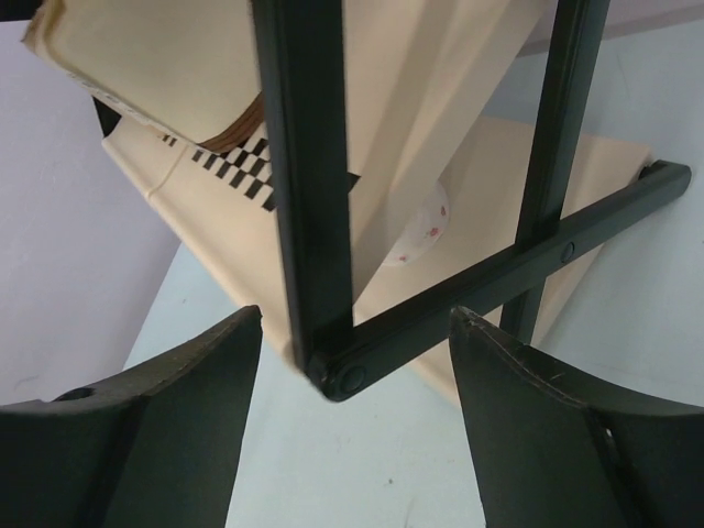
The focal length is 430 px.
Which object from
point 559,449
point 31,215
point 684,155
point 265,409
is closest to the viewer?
point 559,449

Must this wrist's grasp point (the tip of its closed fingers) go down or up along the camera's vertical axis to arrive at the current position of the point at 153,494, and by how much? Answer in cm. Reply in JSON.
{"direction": "down", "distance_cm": 2.2}

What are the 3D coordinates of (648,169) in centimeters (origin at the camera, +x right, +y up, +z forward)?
(21.6, 7.2, 31.6)

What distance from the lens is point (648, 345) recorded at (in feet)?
0.966

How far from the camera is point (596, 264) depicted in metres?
0.335

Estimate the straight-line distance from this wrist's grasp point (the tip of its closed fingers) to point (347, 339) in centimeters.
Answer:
2.7

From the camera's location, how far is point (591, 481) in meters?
0.062

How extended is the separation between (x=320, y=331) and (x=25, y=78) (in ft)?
2.415

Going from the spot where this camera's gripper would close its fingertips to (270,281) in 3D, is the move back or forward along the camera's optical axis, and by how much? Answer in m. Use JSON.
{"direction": "forward", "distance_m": 0.051}

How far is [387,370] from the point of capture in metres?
0.183

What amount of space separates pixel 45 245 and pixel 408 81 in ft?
2.337

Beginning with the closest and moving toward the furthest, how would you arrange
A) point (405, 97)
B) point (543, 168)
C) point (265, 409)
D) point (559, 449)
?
point (559, 449), point (405, 97), point (543, 168), point (265, 409)

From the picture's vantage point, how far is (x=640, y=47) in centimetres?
38.1

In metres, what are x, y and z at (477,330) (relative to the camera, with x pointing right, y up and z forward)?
(0.033, -0.017, 0.117)

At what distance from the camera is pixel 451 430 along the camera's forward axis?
35.5 cm

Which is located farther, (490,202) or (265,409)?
(265,409)

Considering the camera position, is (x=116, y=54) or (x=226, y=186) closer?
(x=116, y=54)

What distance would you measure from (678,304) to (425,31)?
0.822ft

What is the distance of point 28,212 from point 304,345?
0.699 meters

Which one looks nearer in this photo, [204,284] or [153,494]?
[153,494]

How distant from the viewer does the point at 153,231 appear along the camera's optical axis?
2.616 ft

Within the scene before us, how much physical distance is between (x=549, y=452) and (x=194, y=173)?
11.92 inches

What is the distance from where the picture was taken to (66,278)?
0.704 m

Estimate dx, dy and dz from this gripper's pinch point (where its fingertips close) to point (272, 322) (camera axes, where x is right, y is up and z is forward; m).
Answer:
(-0.035, -0.007, 0.036)

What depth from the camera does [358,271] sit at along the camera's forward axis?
0.181 m

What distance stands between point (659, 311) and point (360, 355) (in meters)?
0.246

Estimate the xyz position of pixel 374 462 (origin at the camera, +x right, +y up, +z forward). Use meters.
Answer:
(0.016, -0.176, 0.387)
